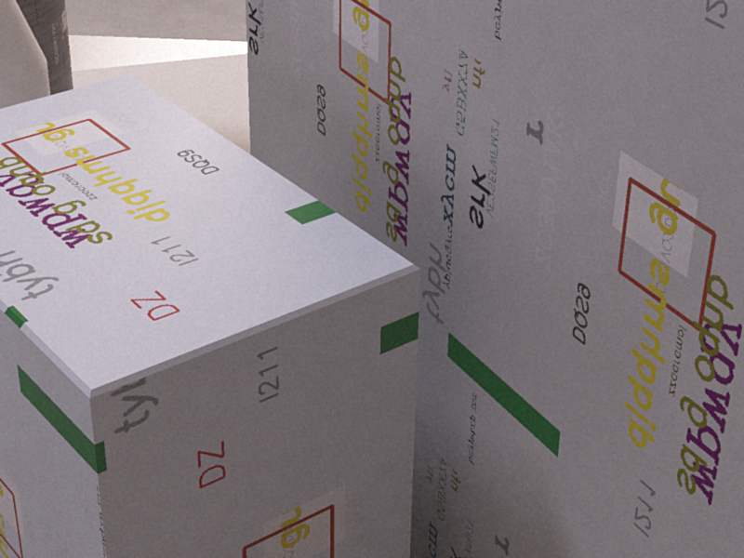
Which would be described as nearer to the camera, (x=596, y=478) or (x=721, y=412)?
(x=721, y=412)

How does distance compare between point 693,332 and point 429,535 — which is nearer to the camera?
point 693,332

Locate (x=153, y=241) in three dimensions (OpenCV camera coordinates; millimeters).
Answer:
(-37, -6, 249)

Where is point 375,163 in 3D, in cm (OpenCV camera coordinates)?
(0.1, -2.2, 28.0)

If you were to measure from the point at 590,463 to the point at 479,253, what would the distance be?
0.041 meters

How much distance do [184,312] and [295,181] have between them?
8.8 cm

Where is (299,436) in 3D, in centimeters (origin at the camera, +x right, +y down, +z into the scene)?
(-1.2, 2.6, 24.3)

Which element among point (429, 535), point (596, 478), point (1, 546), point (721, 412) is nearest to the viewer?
point (721, 412)

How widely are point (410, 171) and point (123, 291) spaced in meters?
0.061

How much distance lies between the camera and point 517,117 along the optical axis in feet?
0.766

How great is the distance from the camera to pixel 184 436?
0.745 feet

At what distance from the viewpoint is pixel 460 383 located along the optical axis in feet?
0.894

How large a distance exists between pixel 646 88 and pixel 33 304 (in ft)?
0.326

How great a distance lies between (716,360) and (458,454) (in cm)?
8.4

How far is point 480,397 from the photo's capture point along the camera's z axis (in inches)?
10.53

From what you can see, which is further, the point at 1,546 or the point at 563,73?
the point at 1,546

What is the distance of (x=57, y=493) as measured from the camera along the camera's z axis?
0.238 m

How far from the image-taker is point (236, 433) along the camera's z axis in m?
0.234

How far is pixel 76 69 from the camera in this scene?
0.703 meters

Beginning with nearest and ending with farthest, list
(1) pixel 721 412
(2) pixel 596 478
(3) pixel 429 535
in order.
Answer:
1. (1) pixel 721 412
2. (2) pixel 596 478
3. (3) pixel 429 535

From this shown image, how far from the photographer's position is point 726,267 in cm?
19.9

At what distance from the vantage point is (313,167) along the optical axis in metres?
0.304

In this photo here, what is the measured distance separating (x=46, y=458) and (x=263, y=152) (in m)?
0.108
